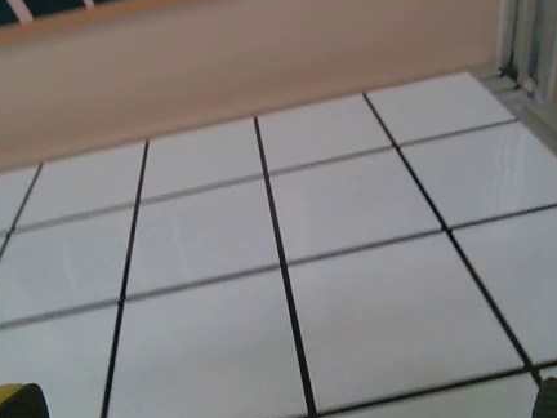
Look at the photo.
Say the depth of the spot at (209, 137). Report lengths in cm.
44.6 cm
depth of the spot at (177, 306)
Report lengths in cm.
29.4 cm
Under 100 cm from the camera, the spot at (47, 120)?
yes
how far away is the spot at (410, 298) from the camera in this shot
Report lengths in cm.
26.9 cm
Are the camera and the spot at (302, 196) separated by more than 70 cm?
no
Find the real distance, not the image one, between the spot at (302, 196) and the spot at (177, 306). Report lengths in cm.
11.8 cm
